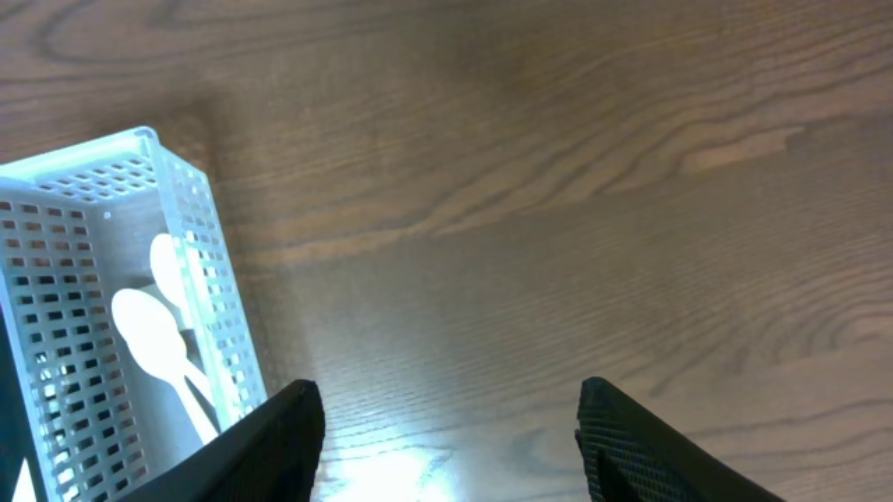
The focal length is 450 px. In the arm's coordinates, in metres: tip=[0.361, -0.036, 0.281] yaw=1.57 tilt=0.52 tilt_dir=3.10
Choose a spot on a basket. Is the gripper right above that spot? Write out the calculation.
Basket: pixel (209, 265)
Where the gripper would land: (435, 321)
Gap right in the picture ≈ -0.173 m
Gap up in the picture ≈ 0.044 m
Picture right, in the arm's axes = (cos(yaw), sin(yaw)) = (cos(1.57), sin(1.57)) = (0.001, 1.000)
Picture up, in the arm's axes = (-sin(yaw), cos(yaw)) = (-1.000, 0.001)
Move = gap right × picture right + gap up × picture up = -0.173 × (0.001, 1.000) + 0.044 × (-1.000, 0.001) = (-0.044, -0.173) m
New position = tip + move = (0.361, -0.036) + (-0.044, -0.173) = (0.317, -0.209) m
Distance to move = √((-0.044)² + (-0.173)²) = 0.179 m
Lined up (within 0.02 m)? 0.179 ≥ 0.02, so no
